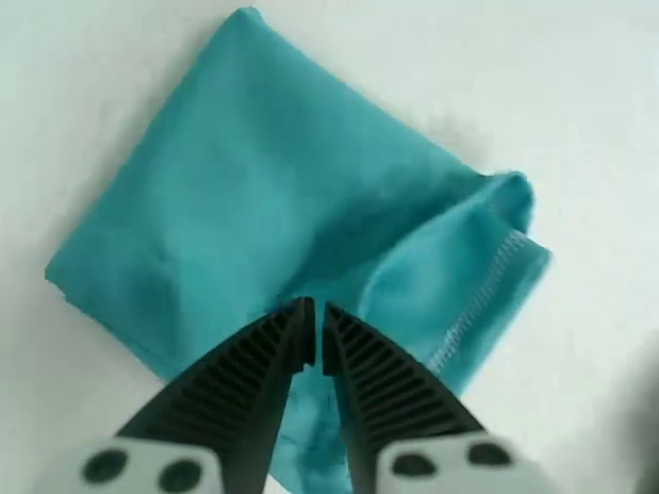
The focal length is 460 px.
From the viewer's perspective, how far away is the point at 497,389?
222 mm

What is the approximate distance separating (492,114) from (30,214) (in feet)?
0.715

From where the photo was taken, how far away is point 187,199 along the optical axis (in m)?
0.200

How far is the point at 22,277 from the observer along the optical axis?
0.668 feet

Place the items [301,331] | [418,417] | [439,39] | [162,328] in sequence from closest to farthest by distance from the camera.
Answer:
[418,417]
[301,331]
[162,328]
[439,39]

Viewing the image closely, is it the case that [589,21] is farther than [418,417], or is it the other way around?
[589,21]

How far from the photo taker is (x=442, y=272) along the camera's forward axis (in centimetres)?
20.0

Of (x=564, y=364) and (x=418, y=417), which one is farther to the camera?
(x=564, y=364)

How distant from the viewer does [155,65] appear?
21.3cm

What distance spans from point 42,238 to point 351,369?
17.2cm

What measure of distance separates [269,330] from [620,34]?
23.8 cm

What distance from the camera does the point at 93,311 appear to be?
197 mm

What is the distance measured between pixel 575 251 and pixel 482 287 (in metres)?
0.062

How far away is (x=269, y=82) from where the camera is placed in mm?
207

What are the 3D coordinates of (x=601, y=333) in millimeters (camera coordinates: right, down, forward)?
(128, 42, 228)

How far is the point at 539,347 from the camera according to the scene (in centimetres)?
22.5

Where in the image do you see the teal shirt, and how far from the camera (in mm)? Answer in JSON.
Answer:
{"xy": [238, 206], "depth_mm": 202}

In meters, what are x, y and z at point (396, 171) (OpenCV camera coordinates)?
(0.025, -0.034, 0.207)
